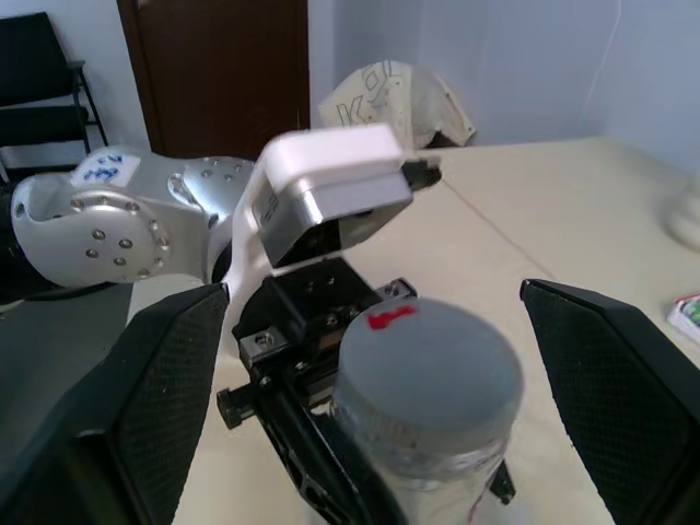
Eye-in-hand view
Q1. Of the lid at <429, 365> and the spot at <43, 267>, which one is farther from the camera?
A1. spot at <43, 267>

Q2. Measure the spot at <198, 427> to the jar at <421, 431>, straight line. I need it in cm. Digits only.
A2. 4.8

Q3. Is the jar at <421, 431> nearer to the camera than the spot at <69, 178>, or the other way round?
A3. jar at <421, 431>

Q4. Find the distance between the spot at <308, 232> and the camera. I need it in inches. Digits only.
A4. 4.6

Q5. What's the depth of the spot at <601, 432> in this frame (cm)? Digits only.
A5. 7.3

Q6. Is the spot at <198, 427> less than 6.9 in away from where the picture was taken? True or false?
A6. true

